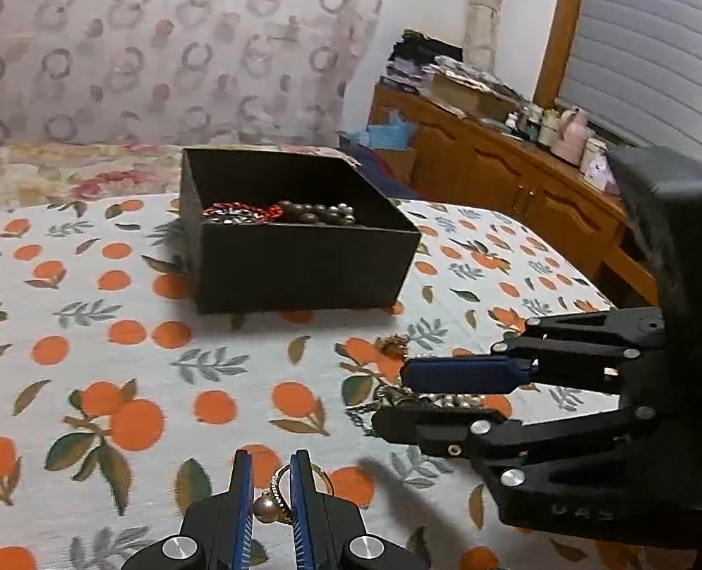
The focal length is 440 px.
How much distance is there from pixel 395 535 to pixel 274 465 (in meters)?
0.06

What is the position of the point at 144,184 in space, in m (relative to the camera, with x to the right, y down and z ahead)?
(-0.522, -0.281, 1.026)

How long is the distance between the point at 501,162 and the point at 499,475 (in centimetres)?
169.3

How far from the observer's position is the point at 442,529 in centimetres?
15.9

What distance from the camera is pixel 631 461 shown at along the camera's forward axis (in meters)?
0.10

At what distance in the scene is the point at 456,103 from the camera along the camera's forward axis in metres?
1.81

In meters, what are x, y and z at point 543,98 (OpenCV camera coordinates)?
(0.962, -0.927, 1.838)

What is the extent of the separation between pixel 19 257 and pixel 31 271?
0.02 meters

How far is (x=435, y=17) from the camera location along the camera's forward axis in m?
2.11

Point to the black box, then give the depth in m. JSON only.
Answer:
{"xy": [302, 261], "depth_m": 0.234}

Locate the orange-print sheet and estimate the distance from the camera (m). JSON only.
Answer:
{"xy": [5, 385], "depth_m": 0.151}

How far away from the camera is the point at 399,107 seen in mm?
2119

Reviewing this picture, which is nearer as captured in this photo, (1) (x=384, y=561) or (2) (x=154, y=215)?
(1) (x=384, y=561)

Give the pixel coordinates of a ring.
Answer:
(279, 498)

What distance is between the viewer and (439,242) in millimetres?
399

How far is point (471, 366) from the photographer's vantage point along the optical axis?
0.608 feet

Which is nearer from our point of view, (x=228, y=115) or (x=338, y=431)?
(x=338, y=431)

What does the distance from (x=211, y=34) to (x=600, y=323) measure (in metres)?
2.08

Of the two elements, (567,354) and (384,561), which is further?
(567,354)

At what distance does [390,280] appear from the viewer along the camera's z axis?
269 mm
